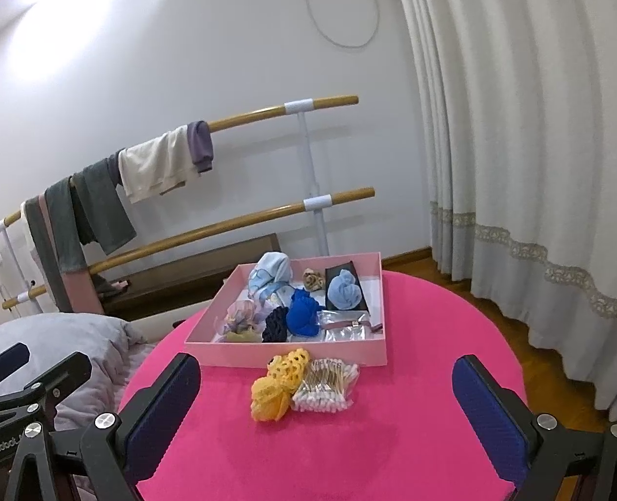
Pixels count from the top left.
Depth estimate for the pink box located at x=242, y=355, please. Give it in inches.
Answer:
15.5
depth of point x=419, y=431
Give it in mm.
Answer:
262
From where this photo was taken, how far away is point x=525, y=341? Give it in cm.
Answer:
113.8
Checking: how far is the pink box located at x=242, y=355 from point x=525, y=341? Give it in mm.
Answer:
1394
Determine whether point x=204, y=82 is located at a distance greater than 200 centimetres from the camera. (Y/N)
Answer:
N
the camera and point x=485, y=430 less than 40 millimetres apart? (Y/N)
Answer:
N
